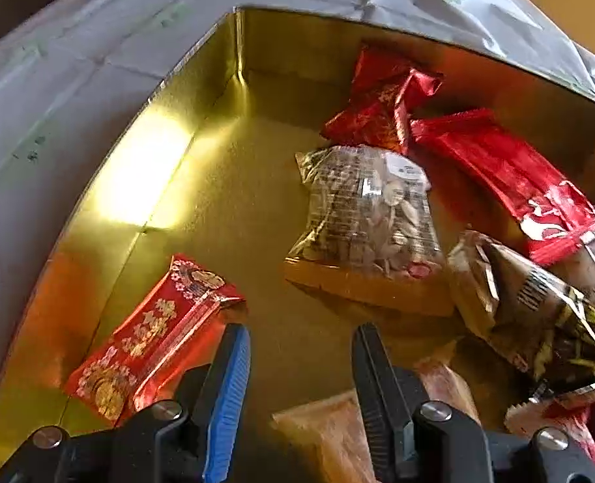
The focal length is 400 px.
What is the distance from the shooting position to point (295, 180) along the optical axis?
20.6cm

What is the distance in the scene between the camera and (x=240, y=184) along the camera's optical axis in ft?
0.667

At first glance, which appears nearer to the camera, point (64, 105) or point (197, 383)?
point (197, 383)

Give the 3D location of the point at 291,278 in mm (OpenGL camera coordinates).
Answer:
(-3, -16, -176)

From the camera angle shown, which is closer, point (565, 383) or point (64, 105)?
point (565, 383)

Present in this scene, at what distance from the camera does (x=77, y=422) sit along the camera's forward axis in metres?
0.136

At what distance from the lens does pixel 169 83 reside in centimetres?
17.0

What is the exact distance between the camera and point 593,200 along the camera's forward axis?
0.707 ft

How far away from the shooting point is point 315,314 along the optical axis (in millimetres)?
170

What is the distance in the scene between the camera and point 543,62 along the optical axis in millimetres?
303

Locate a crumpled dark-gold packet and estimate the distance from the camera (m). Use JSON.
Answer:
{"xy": [537, 314], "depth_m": 0.127}

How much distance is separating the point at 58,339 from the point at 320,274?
0.110 metres

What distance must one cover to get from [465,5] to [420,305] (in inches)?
13.35

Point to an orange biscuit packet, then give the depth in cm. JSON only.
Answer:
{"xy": [362, 477], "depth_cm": 11.4}

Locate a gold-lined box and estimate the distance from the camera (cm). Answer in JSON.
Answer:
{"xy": [192, 80], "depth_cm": 19.3}

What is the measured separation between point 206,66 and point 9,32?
29.1cm

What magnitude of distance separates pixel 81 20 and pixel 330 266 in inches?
13.21

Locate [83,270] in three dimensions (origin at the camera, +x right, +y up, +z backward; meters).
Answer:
(-0.084, -0.012, -0.140)

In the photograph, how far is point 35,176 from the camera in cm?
20.1

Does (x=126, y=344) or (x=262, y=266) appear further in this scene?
(x=262, y=266)
